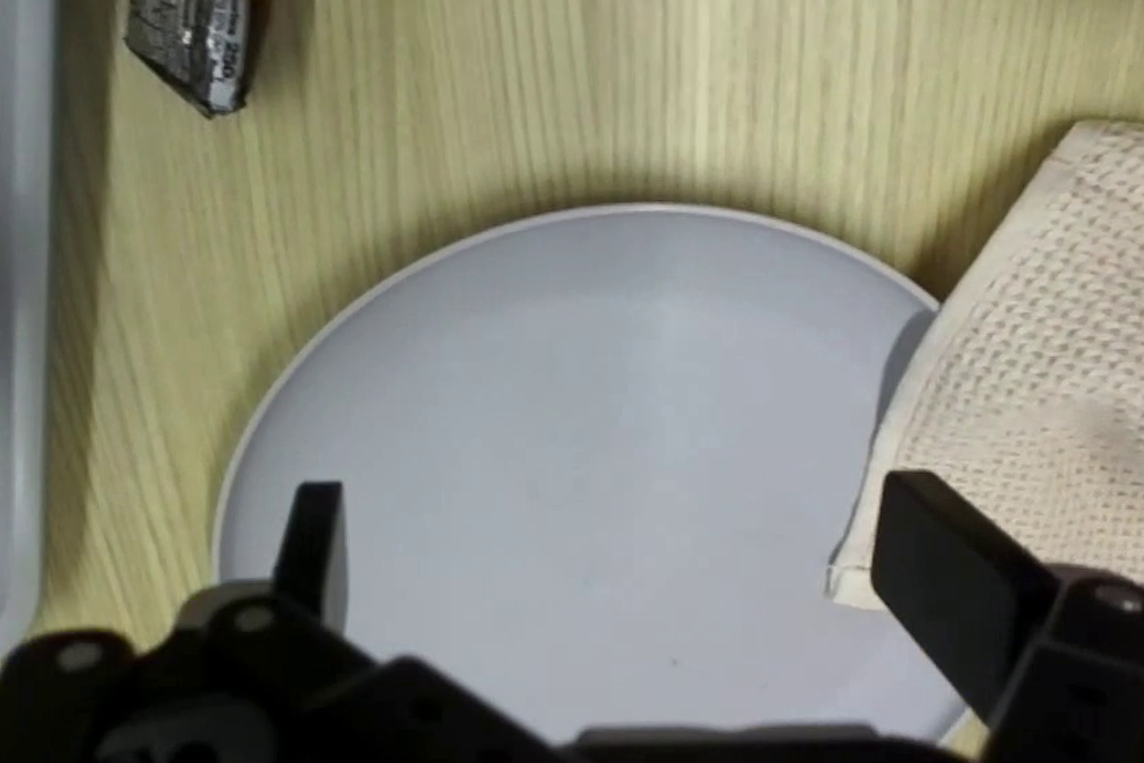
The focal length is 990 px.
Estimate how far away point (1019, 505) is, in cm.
30.2
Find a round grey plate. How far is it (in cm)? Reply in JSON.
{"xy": [588, 400], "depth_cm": 30.7}
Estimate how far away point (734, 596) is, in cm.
33.8
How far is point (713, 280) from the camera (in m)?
0.28
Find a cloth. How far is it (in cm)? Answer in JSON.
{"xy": [1086, 400], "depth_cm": 26.3}
